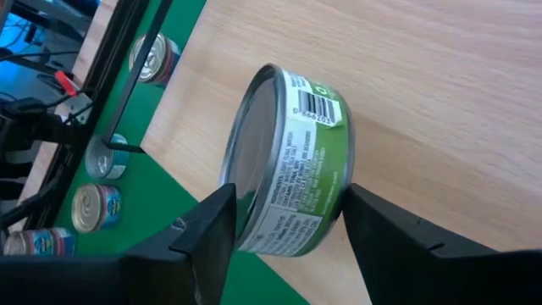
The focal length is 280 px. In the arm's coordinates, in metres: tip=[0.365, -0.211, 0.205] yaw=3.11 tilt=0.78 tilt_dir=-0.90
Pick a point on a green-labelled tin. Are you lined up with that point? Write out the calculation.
Green-labelled tin: at (291, 169)
Where the gripper would land, going straight down: (296, 197)
Offset right in the picture ≈ 0.007 m
Offset up in the picture ≈ 0.009 m
Picture right, in the arm's axes = (cos(yaw), sin(yaw)) = (cos(3.11), sin(3.11)) = (-1.000, 0.032)
Picture up, in the arm's axes = (-sin(yaw), cos(yaw)) = (-0.032, -1.000)
Move = offset right × picture right + offset up × picture up = 0.007 × (-1.000, 0.032) + 0.009 × (-0.032, -1.000) = (-0.007, -0.009) m
New position = tip + move = (0.365, -0.211) + (-0.007, -0.009) = (0.358, -0.220) m
Distance to move = √((-0.007)² + (-0.009)²) = 0.011 m
Lined up (within 0.02 m)? 0.011 < 0.02, so yes
